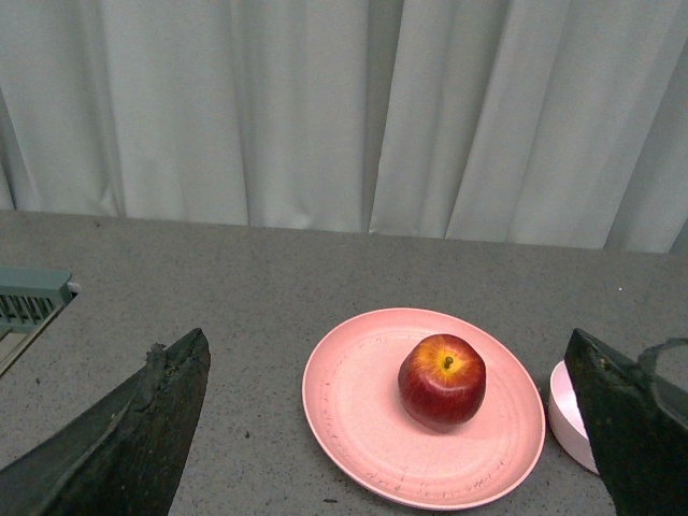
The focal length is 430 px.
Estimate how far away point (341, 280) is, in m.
0.595
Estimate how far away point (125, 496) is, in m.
0.068
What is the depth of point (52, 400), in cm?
40.9
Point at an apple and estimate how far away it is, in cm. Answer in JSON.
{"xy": [443, 375], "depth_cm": 36.7}
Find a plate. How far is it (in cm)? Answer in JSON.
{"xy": [462, 468], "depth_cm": 37.0}
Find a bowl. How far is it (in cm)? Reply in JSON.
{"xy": [567, 425], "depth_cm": 37.2}
